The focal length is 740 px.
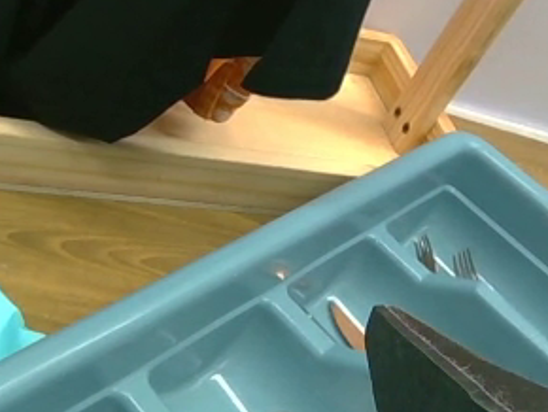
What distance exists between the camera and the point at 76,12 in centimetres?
43.2

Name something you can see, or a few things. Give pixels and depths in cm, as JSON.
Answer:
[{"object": "tray", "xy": [148, 337], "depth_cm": 37.5}]

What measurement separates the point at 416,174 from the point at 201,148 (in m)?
0.161

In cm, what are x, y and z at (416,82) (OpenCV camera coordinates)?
(13.2, -11.6, 71.7)

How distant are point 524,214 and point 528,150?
0.921 feet

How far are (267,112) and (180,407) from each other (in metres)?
0.342

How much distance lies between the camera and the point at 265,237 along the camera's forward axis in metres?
0.441

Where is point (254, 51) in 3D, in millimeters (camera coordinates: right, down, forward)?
(-12, -84, 408)

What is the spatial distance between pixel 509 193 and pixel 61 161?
1.147 feet

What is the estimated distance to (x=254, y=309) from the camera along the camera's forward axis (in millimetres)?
450

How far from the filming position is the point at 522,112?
897 millimetres

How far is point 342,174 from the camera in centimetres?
58.8

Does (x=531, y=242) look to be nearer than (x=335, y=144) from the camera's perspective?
Yes

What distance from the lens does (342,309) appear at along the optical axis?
545 mm

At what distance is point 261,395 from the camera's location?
447 mm

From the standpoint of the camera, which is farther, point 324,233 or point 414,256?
point 414,256

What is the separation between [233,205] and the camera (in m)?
0.579

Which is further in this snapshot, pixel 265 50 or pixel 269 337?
pixel 269 337
